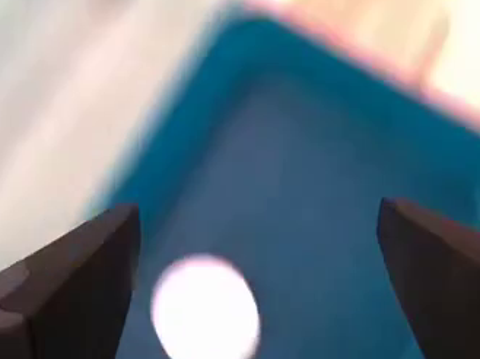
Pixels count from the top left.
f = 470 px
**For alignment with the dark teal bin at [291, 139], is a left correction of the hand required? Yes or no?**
no

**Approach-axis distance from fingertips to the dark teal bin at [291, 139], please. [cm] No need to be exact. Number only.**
19

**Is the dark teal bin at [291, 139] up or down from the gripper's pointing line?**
down

